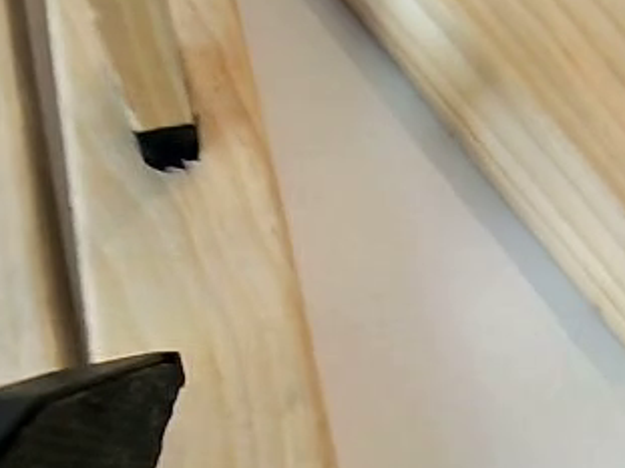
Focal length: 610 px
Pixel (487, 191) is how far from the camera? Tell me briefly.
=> Depth: 6 in.
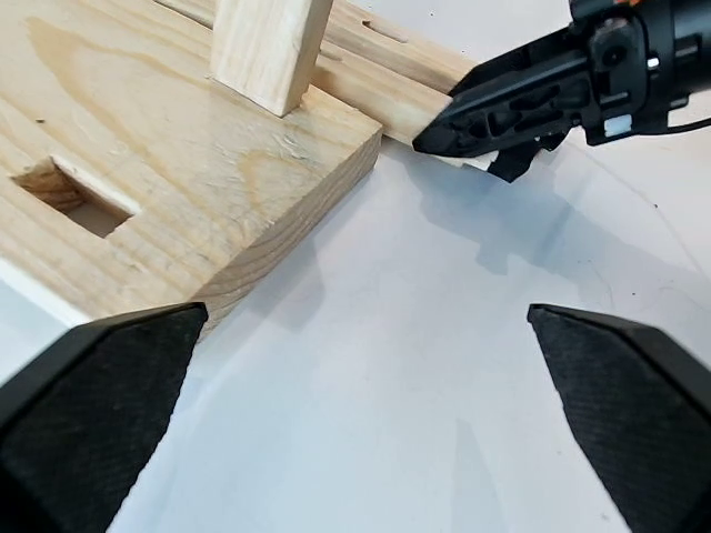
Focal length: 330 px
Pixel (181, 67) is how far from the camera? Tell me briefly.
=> Depth: 6 in.
